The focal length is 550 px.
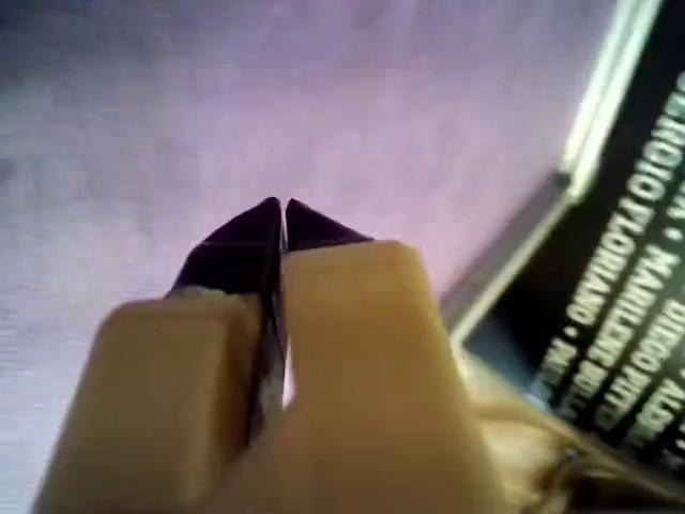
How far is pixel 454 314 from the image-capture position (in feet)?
1.467
